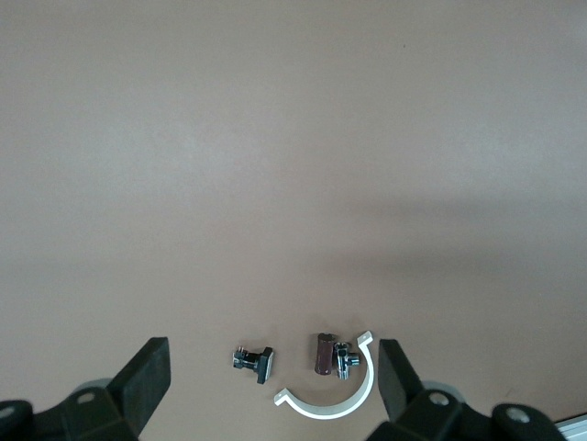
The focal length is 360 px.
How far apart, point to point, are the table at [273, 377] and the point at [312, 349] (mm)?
84

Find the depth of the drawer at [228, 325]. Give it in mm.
not in the image

